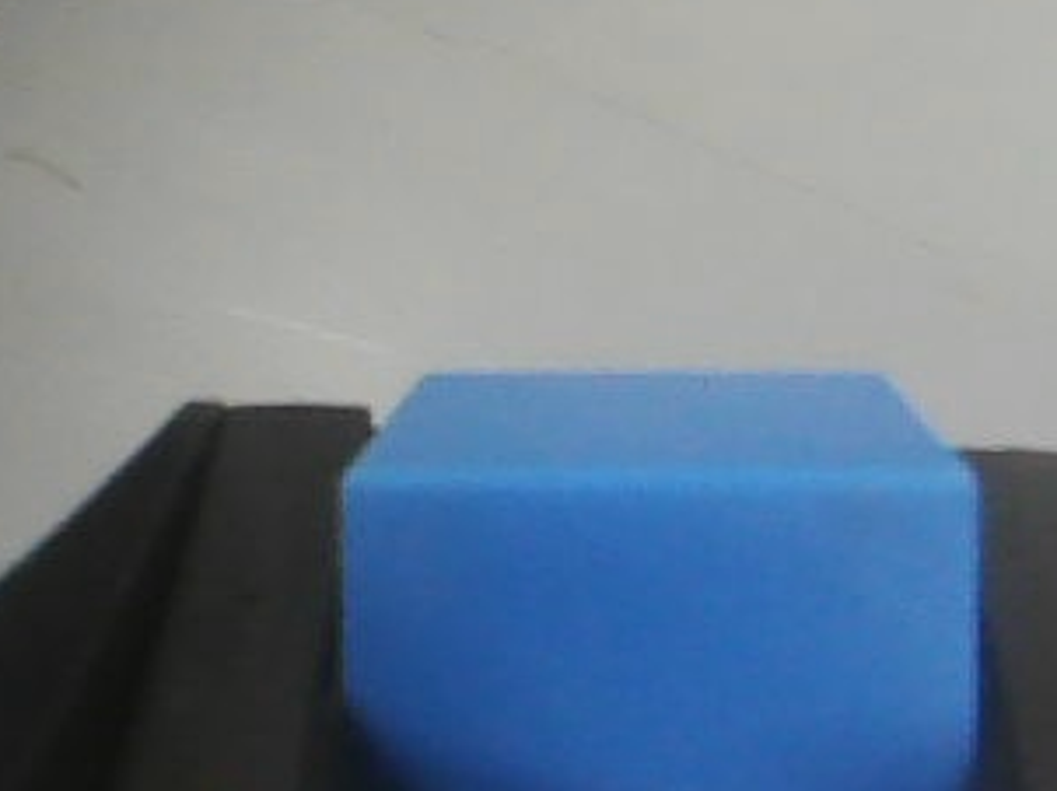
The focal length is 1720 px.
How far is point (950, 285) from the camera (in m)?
1.234
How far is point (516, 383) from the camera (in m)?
0.115
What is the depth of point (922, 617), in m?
0.093
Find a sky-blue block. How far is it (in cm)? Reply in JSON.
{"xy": [659, 610], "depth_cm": 9.4}
